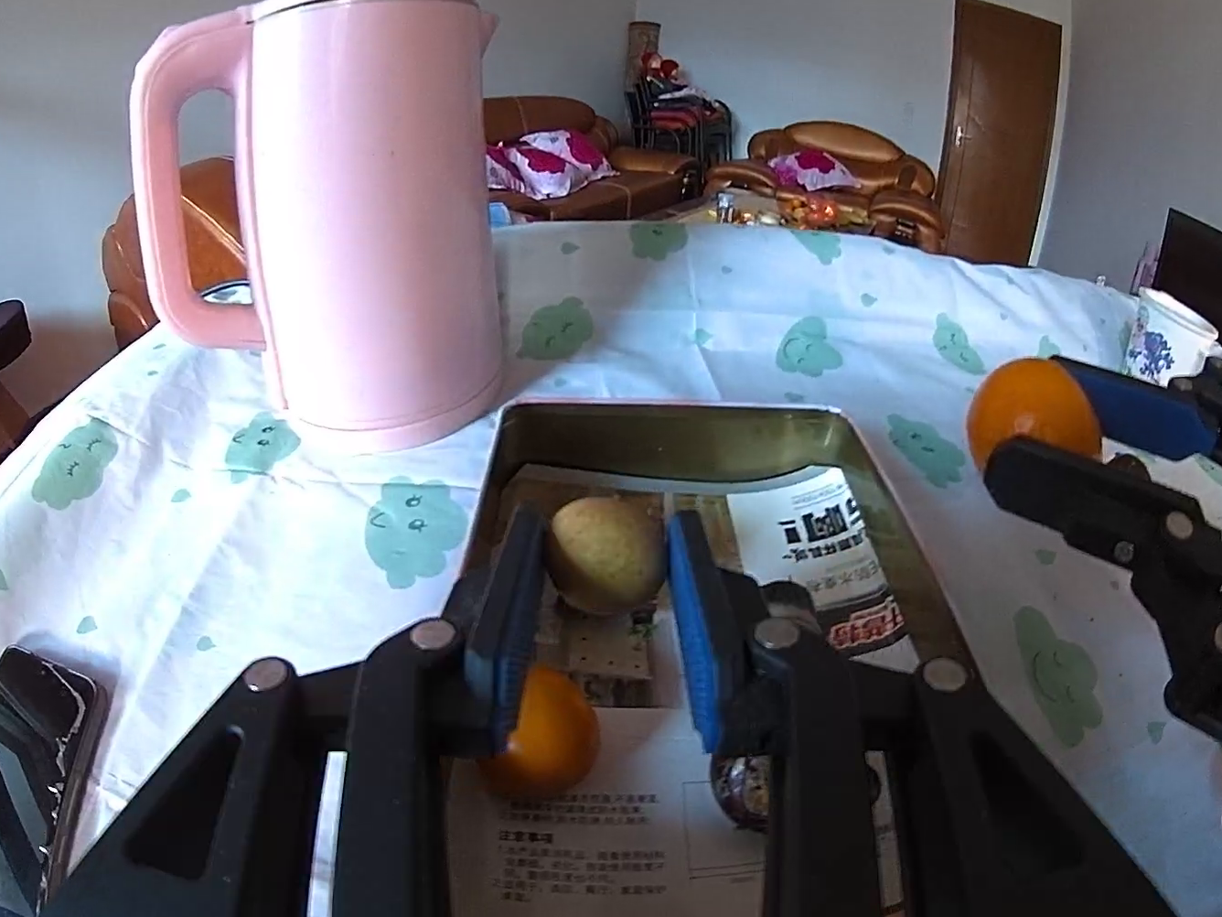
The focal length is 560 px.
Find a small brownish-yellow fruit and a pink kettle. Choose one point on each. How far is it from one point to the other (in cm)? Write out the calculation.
Small brownish-yellow fruit: pixel (605, 555), depth ≈ 11.0 cm
Pink kettle: pixel (366, 210), depth ≈ 22.1 cm
Difference in the image plane ≈ 15.3 cm
Depth difference = 22.1 - 11.0 = 11.1 cm
Total distance = √(difference in the image plane² + depth difference²) = √(15.3² + 11.1²) = 18.9 cm
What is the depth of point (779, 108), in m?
3.81
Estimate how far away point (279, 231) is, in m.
0.22
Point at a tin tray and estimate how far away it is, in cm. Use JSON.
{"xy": [675, 421], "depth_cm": 23.7}
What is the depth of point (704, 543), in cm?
10.6
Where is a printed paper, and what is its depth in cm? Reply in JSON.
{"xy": [814, 540], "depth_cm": 21.9}
